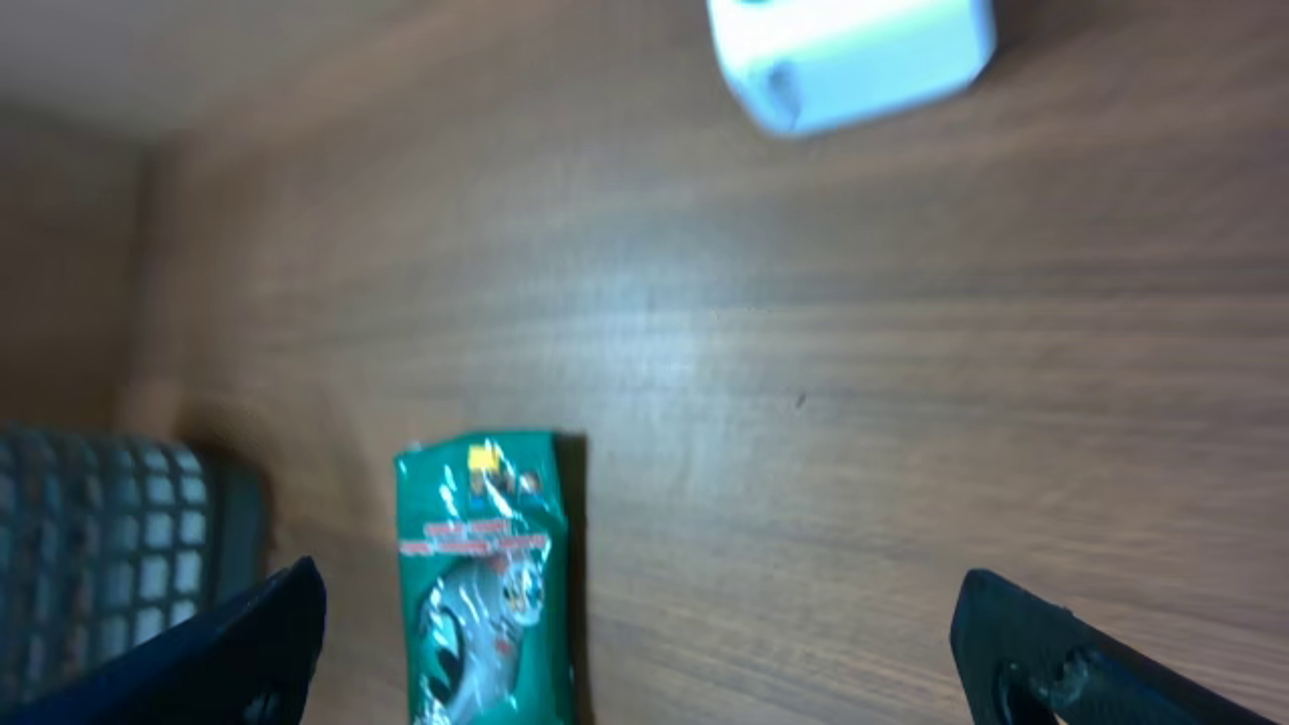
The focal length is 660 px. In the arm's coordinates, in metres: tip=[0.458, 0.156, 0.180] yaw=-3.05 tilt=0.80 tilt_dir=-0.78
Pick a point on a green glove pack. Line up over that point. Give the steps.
Green glove pack: at (480, 504)
Going straight down, the gripper lands at: (910, 516)
Gap right in the image ≈ -0.216 m
Gap up in the image ≈ -0.003 m
Image right, in the arm's axes = (cos(yaw), sin(yaw)) = (cos(-3.05), sin(-3.05)) = (-0.996, -0.091)
Image up, in the arm's axes = (-sin(yaw), cos(yaw)) = (0.091, -0.996)
Move = gap right * image right + gap up * image up = -0.216 * (-0.996, -0.091) + (-0.003) * (0.091, -0.996) = (0.215, 0.023) m
New position = tip + move = (0.458, 0.156) + (0.215, 0.023) = (0.673, 0.179) m
Length of the move = sqrt(0.215^2 + 0.023^2) = 0.216 m
Already lined up (within 0.02 m)? 0.216 >= 0.02, so no
